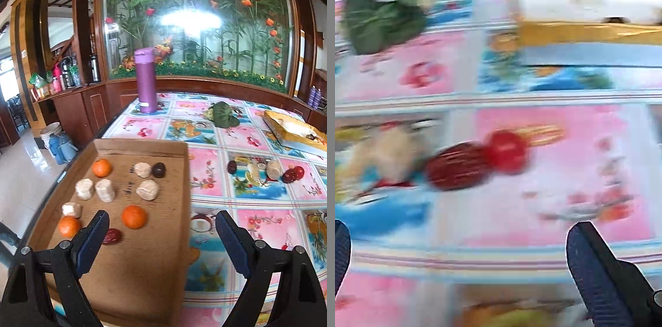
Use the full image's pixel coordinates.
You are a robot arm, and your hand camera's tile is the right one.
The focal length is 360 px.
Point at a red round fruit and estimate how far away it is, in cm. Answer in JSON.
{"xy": [509, 150], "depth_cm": 23.4}
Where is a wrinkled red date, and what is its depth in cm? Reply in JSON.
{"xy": [459, 170], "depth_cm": 23.4}
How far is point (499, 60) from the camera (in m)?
0.36
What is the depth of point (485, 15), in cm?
44.0
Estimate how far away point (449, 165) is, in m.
0.23
